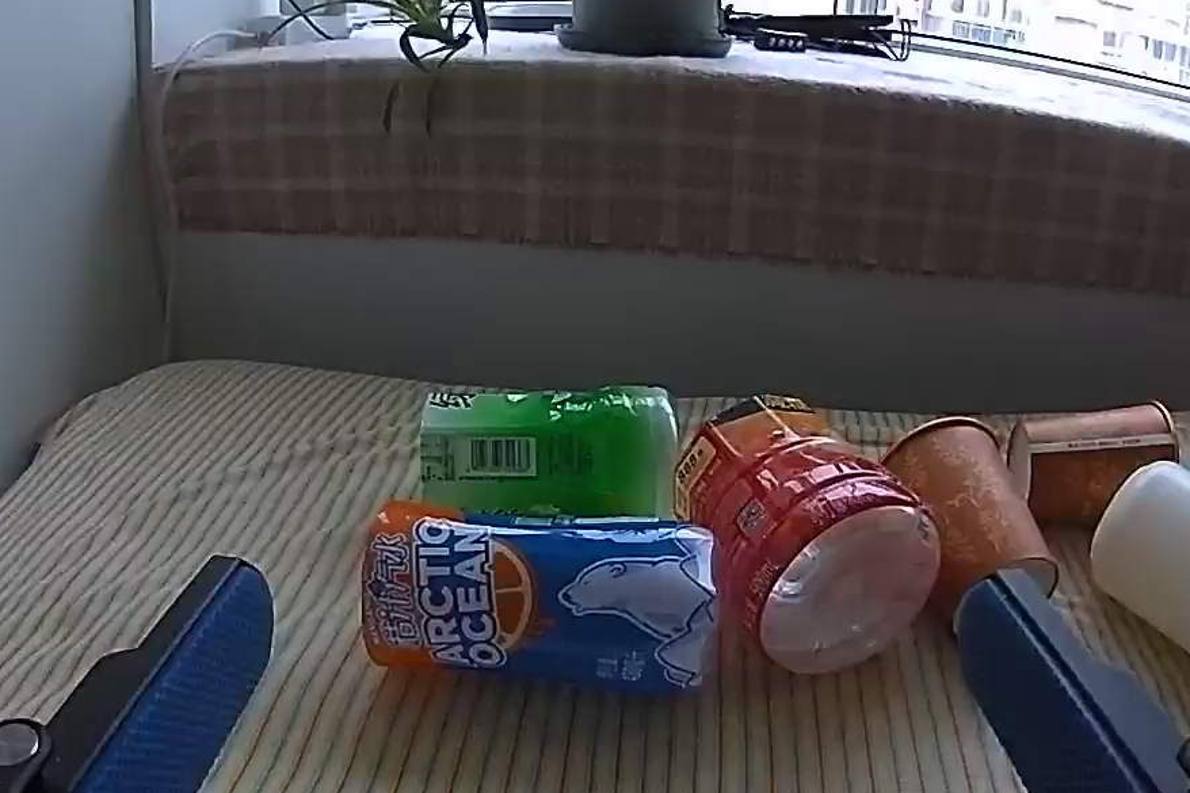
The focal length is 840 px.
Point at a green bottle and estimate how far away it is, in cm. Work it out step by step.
Position in the image: (592, 452)
Opposite edges: (420, 452), (675, 452)
Apparent size = 675 - 420 = 255 px
Real size ≈ 11.3 cm
Distance = focal length × real size / apparent size = 840 × 11.3 / 255 = 37.2 cm
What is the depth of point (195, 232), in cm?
59.7
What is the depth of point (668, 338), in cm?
60.7
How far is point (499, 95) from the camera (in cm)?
55.0
